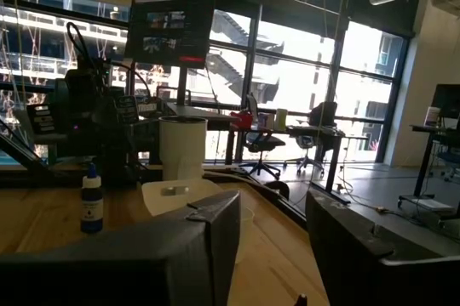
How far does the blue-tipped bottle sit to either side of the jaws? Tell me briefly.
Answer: About 10.9 inches to the left.
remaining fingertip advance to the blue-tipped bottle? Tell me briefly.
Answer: 12.1 inches in the pointing direction.
